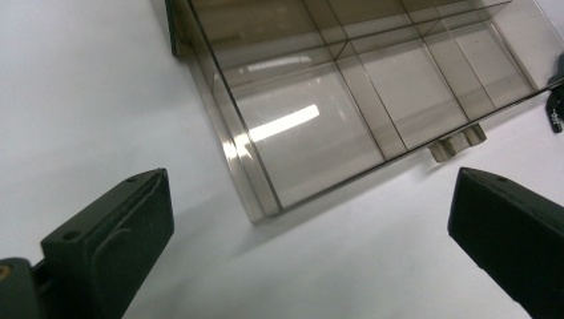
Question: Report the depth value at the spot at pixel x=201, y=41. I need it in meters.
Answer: Approx. 0.132 meters.

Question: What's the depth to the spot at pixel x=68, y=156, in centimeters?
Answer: Approx. 11.8 centimeters.

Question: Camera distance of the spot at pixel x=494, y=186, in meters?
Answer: Approx. 0.073 meters.

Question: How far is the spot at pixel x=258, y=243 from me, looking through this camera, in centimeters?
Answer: Approx. 12.7 centimeters.

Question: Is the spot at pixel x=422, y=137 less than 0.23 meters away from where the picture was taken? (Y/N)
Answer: Y.

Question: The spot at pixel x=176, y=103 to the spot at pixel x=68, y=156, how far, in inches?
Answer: Approx. 1.9 inches.

